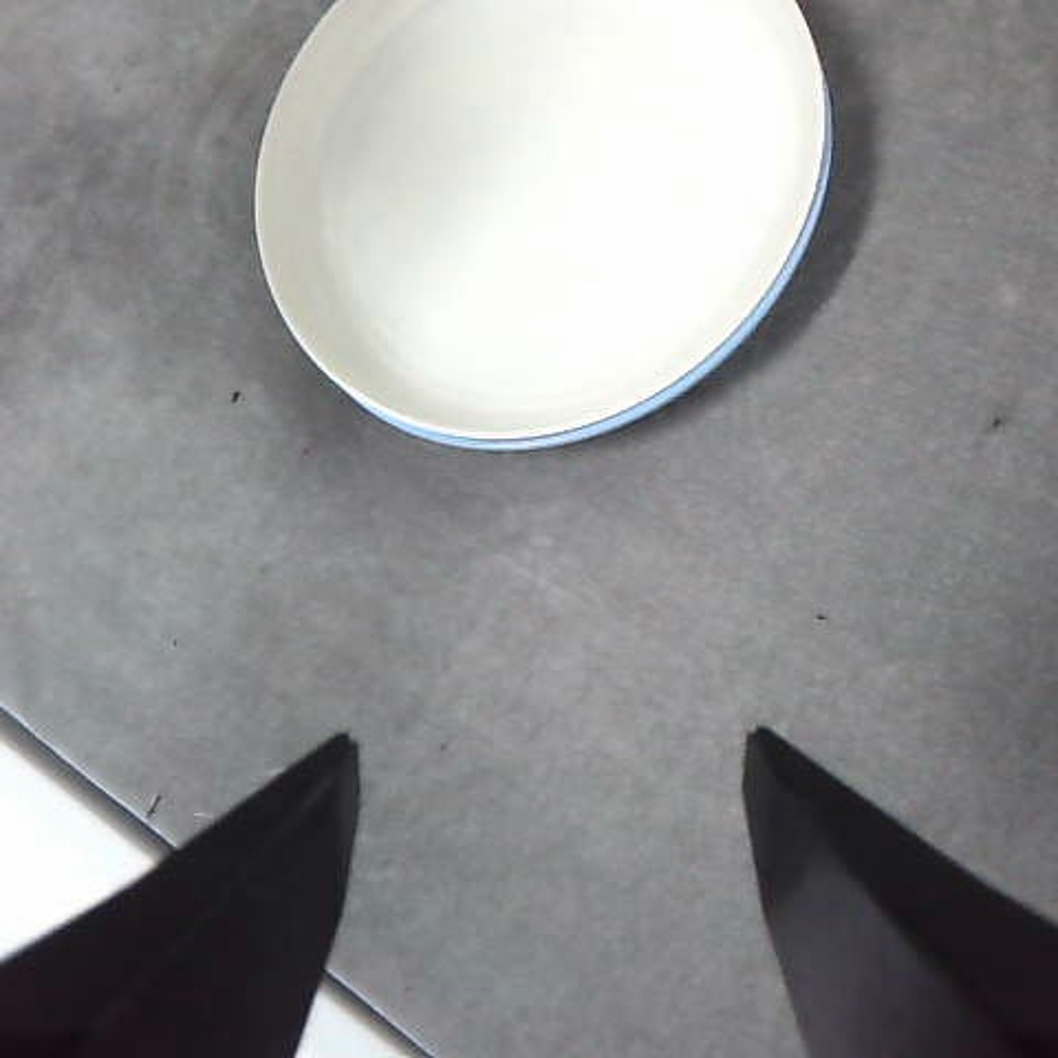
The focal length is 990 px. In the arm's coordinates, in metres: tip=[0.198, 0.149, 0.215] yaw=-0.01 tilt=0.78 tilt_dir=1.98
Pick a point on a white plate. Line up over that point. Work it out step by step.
White plate: at (536, 208)
Going straight down, the gripper lands at: (784, 826)
Gap right in the image ≈ -0.073 m
Gap up in the image ≈ 0.218 m
Image right, in the arm's axes = (cos(yaw), sin(yaw)) = (cos(-0.01), sin(-0.01)) = (1.000, -0.010)
Image up, in the arm's axes = (-sin(yaw), cos(yaw)) = (0.010, 1.000)
Move = gap right × image right + gap up × image up = -0.073 × (1.000, -0.010) + 0.218 × (0.010, 1.000) = (-0.071, 0.219) m
Target = tip + move = (0.198, 0.149) + (-0.071, 0.219) = (0.127, 0.368) m
Length of the move = √((-0.071)² + 0.219²) = 0.230 m
Lined up before the move (within 0.02 m)? 0.230 ≥ 0.02, so no
